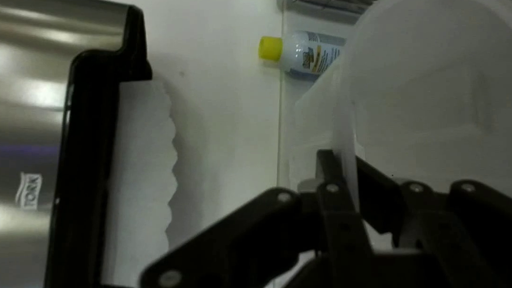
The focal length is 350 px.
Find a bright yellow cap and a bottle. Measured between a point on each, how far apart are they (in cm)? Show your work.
Bright yellow cap: pixel (270, 48), depth ≈ 48.3 cm
Bottle: pixel (313, 53), depth ≈ 48.2 cm
Gap in the image plane ≈ 6.0 cm
Depth gap = 48.3 − 48.2 = 0.1 cm
Straight-line distance = √(gap in the image plane² + depth gap²) = √(6.0² + 0.1²) = 6.0 cm
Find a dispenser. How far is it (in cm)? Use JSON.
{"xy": [13, 128], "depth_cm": 23.1}
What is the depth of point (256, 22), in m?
0.529
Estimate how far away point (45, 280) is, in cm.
23.1
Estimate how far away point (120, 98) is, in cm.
30.7
